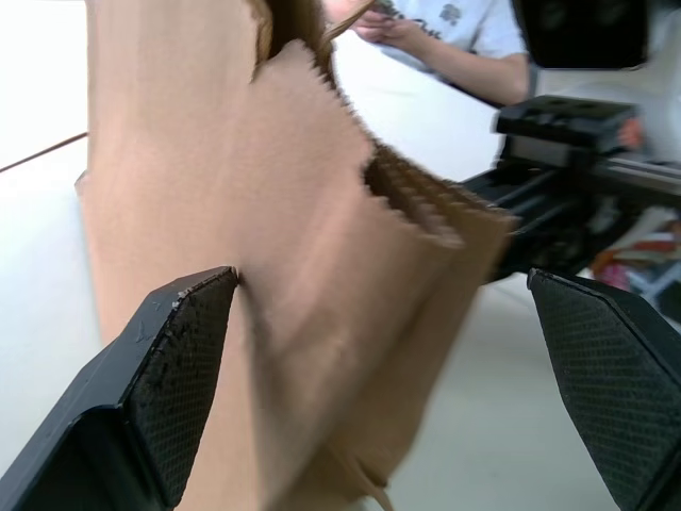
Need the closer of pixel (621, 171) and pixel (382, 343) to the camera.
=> Pixel (382, 343).
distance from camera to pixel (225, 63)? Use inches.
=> ~3.9in.
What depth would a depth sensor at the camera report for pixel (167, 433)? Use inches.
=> ~2.6in.
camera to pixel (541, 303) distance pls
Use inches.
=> ~3.7in.
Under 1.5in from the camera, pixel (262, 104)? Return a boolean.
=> False
